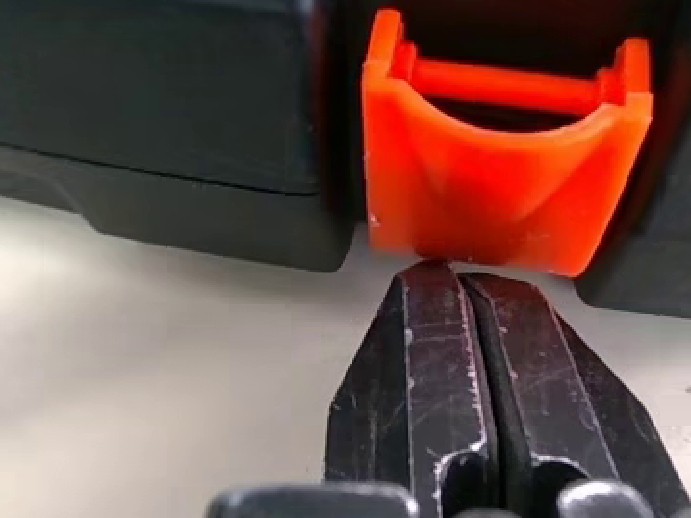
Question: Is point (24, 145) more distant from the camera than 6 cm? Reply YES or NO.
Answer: YES.

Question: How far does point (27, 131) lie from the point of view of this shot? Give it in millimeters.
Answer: Around 95 mm.

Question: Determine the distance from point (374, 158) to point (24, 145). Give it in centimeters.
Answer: Estimated: 5 cm.

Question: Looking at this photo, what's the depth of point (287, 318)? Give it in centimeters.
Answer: I'd say 11 cm.

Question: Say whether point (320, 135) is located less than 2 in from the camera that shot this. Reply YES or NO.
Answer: NO.

